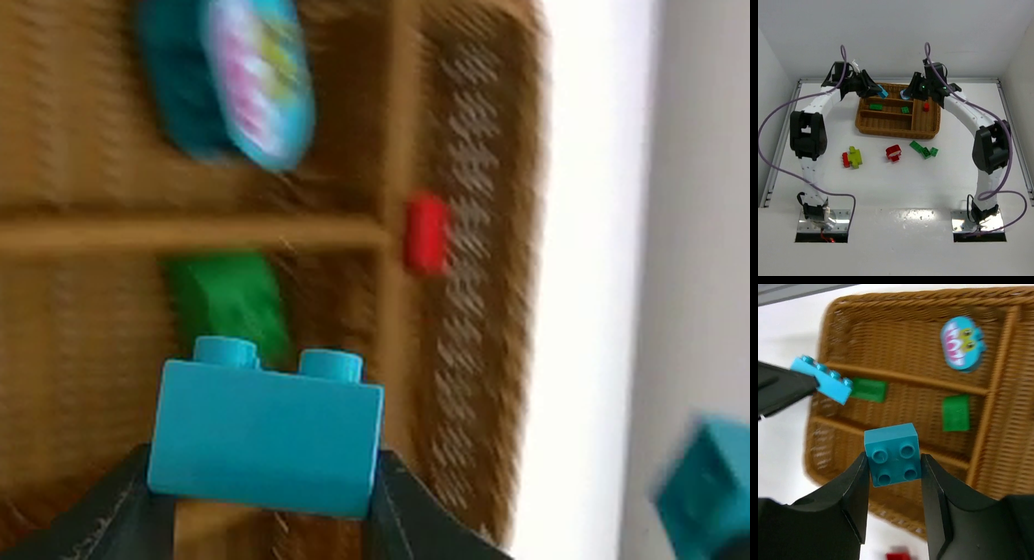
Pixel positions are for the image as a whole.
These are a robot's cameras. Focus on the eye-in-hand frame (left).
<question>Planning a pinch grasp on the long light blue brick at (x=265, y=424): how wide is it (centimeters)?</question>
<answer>I'd say 1.9 cm.</answer>
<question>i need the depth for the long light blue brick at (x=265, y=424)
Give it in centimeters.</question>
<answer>Maybe 12.2 cm.</answer>
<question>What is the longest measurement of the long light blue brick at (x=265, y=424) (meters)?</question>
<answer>Around 0.032 m, longest side.</answer>
